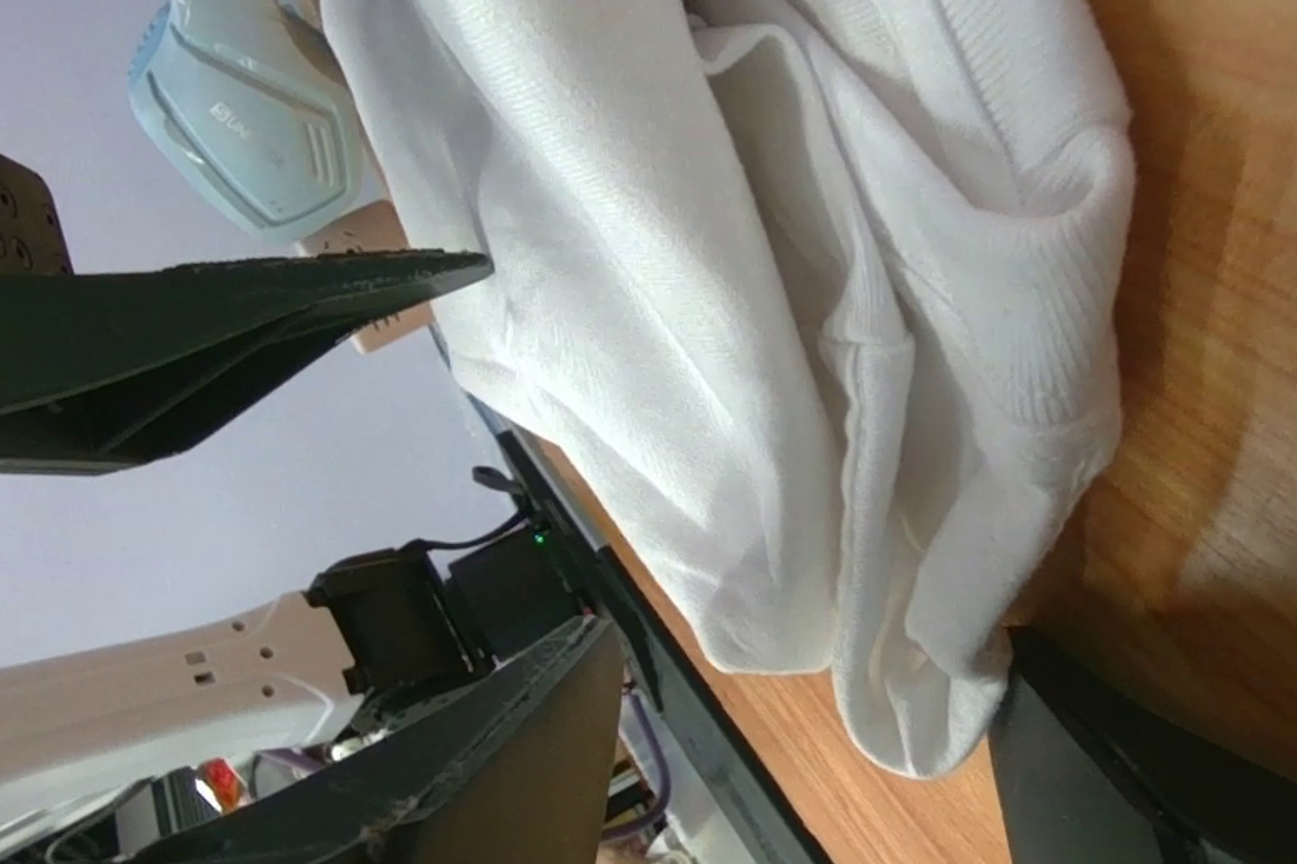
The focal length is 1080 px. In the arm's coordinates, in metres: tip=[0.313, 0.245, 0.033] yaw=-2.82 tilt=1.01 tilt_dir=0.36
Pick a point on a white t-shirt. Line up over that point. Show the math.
White t-shirt: at (832, 366)
Spot straight below the gripper: (801, 635)
Offset right in the picture ≈ -0.006 m, ignoring height (the point only appears right of the landing spot because of the viewpoint)
Offset up in the picture ≈ 0.041 m
Picture right, in the arm's axes = (cos(yaw), sin(yaw)) = (cos(-2.82), sin(-2.82)) = (-0.949, -0.316)
Picture up, in the arm's axes = (-sin(yaw), cos(yaw)) = (0.316, -0.949)
Move = offset right × picture right + offset up × picture up = -0.006 × (-0.949, -0.316) + 0.041 × (0.316, -0.949) = (0.019, -0.037) m
Target = tip + move = (0.313, 0.245) + (0.019, -0.037) = (0.332, 0.208) m
Length of the move = √(0.019² + (-0.037)²) = 0.042 m
Already lined up (within 0.02 m)? 0.042 ≥ 0.02, so no
